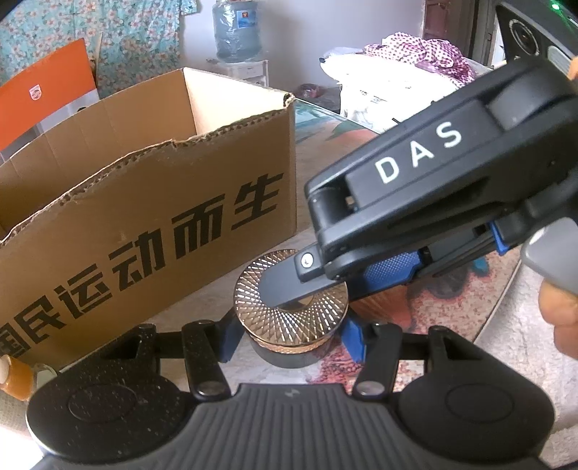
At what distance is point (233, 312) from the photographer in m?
0.13

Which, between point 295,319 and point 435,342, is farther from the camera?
point 295,319

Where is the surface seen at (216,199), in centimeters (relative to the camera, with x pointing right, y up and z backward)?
(-4.2, 2.7, -14.7)

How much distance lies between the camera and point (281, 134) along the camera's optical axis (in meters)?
0.14

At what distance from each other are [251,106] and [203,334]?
155 mm

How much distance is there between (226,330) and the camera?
0.12 meters

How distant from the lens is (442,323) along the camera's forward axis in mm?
166

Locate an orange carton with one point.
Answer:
(43, 94)

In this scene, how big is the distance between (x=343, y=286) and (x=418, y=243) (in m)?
0.06

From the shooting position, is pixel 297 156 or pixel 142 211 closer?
pixel 142 211

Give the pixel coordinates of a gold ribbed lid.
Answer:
[289, 318]

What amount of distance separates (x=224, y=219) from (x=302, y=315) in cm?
7.7

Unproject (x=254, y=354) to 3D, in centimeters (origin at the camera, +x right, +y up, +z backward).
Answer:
(-2.3, -6.7, -15.9)

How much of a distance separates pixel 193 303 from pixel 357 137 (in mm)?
299

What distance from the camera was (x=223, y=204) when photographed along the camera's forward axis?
152 millimetres

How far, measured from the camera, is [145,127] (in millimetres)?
271

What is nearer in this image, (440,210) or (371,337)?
(440,210)

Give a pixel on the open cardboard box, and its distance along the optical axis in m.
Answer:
[145,217], 0.123 m

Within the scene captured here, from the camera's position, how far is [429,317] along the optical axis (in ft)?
0.56

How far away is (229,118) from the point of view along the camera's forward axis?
0.22 meters
